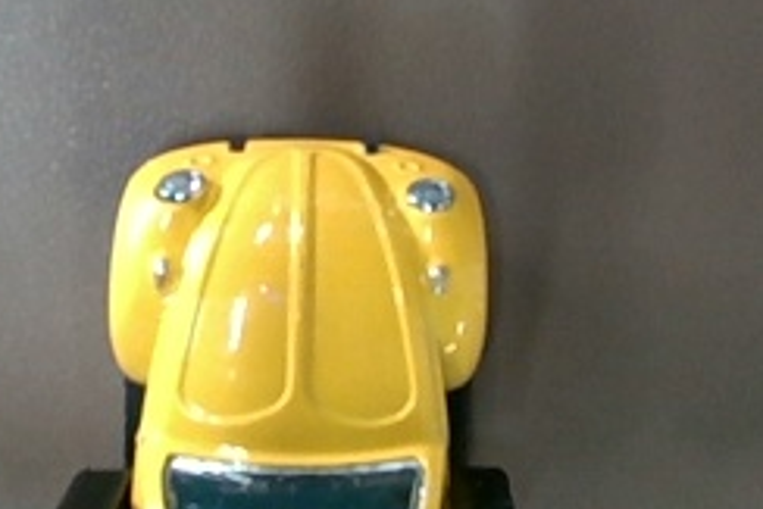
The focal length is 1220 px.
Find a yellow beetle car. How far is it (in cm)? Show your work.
Pixel: (295, 279)
Edge pixels: (132, 476), (445, 476)
Size in pixels = 445 - 132 = 313 px
Physical size ≈ 3.6 cm
Depth = focal length · physical size / size in pixels = 1220 · 3.6 / 313 = 14.0 cm
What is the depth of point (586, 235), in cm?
17.0
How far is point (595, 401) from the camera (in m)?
0.172
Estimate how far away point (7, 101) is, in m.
0.164
